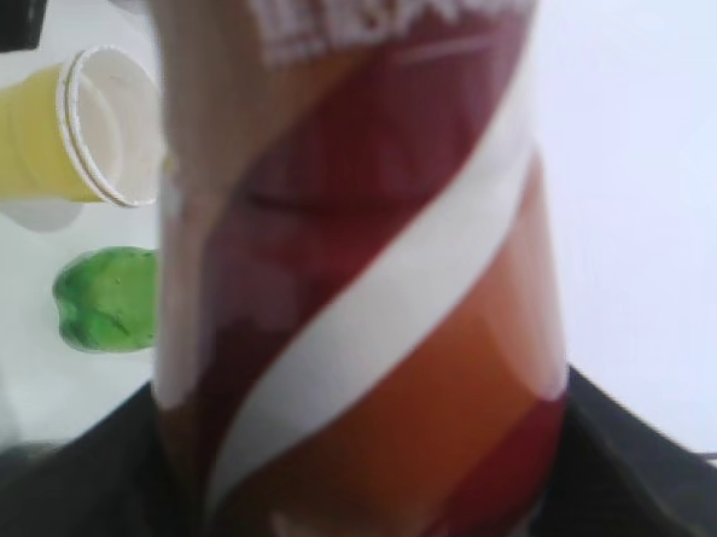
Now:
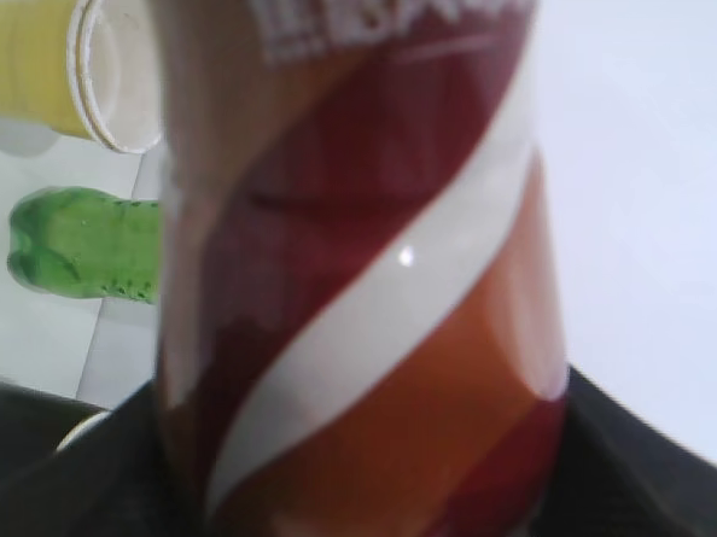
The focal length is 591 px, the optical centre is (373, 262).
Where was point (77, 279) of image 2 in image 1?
[127, 333]
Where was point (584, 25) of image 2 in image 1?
out of view
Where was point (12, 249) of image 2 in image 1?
[61, 318]
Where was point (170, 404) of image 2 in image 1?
on the gripper
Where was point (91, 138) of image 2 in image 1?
[101, 200]
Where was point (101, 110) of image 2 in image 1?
[106, 172]
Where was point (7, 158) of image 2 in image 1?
[38, 235]
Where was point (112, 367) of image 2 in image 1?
hidden
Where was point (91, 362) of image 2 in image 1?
hidden
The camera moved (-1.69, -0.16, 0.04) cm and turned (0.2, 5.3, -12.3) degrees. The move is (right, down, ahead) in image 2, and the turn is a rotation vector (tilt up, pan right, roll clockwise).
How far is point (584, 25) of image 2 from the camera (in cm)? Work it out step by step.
In image 1: out of view, so can't triangulate
Estimated depth ≈ 43.8 cm
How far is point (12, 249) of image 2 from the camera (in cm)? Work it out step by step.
In image 1: (61, 318)
Lens distortion: small
With the camera's turn undone = (61, 318) rotated by (-0.2, -5.3, 12.3) degrees = (-18, 246)
Disparity in x = -18 - 12 = -30 px
Pixels from centre = -18 - 373 = -391 px
Depth = (focal length · move right - pixels from centre · move ahead) / disparity = (591 · (-1.69) - (-391) · 0.04) / (-30) = (-998.79 - (-15.64)) / (-30) = -983.15 / (-30) = 32.8 cm
